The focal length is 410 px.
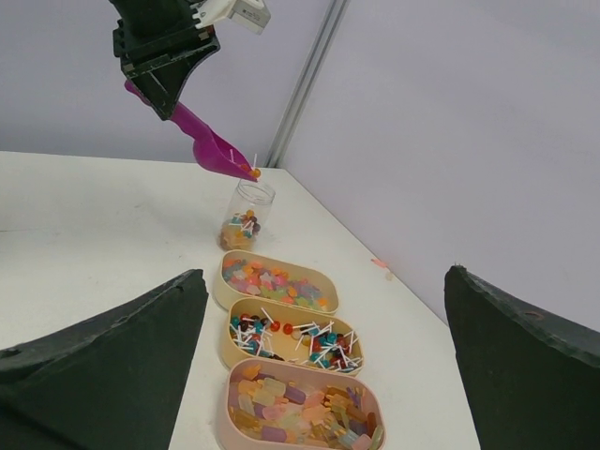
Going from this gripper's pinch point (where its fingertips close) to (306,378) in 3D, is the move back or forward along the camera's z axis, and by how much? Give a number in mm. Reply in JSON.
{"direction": "forward", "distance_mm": 344}

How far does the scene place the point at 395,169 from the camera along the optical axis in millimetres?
847

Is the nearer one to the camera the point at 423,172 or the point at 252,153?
the point at 423,172

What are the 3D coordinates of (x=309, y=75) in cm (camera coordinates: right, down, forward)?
(2.7, -37.4, 101.4)

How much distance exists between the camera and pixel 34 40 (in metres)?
0.67

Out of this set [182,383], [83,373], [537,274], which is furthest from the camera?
[537,274]

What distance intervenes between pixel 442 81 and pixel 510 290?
0.41 m

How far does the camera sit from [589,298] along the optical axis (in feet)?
1.93

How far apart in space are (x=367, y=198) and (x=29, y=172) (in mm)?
626

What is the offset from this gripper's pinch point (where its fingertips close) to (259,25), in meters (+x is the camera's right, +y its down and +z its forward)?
(-0.050, -0.224, 0.271)

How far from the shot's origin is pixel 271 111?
1.03 meters

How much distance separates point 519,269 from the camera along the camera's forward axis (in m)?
0.67

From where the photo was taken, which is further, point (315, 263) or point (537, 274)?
point (315, 263)

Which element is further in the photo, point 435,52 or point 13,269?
point 435,52

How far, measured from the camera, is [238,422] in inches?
16.60

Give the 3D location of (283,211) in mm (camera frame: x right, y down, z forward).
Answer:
(-34, -30, 901)

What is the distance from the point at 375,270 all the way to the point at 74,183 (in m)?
0.57

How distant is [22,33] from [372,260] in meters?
0.73

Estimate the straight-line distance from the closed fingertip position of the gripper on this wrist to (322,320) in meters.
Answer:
0.45

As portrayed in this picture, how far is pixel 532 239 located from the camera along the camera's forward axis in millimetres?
649

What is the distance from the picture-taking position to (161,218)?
69.8 centimetres

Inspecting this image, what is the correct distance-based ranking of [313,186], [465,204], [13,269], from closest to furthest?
[13,269], [465,204], [313,186]

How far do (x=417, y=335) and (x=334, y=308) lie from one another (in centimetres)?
18.6

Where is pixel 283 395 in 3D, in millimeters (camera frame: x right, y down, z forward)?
(-18, 202, 479)

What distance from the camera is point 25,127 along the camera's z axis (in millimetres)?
729

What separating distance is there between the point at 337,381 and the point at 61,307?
0.34 metres

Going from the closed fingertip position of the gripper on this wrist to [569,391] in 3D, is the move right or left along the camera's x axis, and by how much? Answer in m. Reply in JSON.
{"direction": "right", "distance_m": 0.040}
